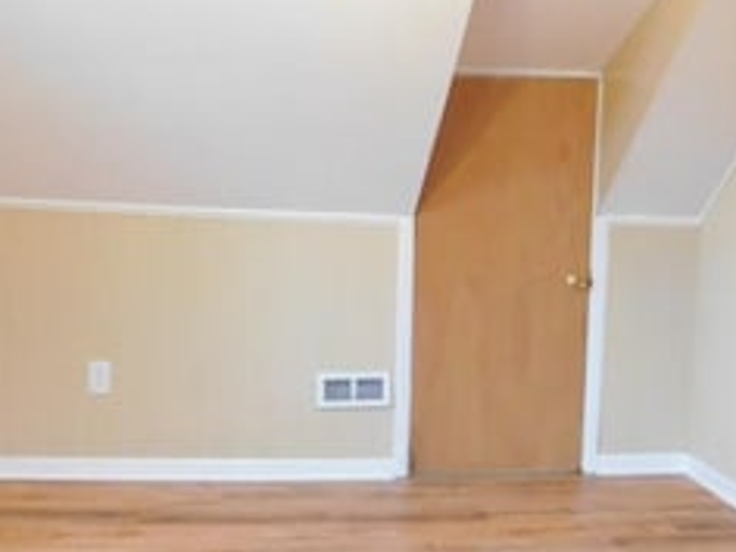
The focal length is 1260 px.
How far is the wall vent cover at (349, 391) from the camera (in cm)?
484.4
